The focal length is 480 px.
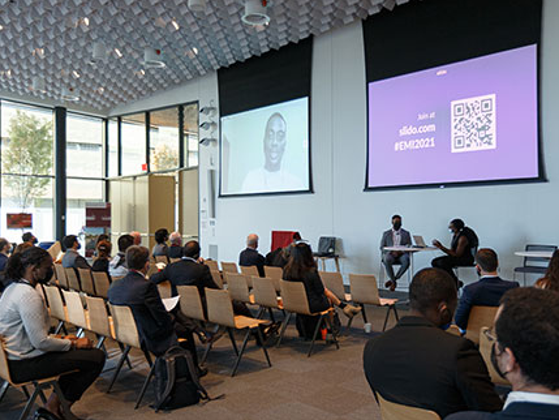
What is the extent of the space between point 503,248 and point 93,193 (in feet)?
44.2

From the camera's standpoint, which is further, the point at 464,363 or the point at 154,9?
the point at 154,9

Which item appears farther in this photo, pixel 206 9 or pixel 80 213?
pixel 80 213

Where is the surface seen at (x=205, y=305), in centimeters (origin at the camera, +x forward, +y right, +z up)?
(524, -79, -103)

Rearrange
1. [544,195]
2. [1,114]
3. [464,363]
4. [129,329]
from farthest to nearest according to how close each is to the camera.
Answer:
[1,114], [544,195], [129,329], [464,363]

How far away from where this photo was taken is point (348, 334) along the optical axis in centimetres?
618

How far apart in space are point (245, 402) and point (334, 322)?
2.18 m

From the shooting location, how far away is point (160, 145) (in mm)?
15141

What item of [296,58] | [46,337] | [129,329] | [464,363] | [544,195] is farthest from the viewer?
[296,58]

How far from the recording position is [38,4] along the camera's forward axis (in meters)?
8.88

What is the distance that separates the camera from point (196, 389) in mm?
4015

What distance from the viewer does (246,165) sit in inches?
481

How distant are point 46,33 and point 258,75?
4547 mm

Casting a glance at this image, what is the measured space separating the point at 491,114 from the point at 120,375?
650 cm

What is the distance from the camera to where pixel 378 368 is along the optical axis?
6.38 ft

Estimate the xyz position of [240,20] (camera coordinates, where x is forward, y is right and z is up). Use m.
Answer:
(9.50, -0.75, 3.69)

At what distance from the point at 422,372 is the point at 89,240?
13.8 metres

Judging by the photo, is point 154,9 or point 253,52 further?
point 253,52

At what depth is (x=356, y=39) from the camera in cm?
978

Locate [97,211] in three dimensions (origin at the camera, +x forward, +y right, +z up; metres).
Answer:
(14.32, -5.27, -0.06)

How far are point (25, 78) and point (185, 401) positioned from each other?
38.5 feet

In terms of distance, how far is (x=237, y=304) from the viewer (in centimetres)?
592

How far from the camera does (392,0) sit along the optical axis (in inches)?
338
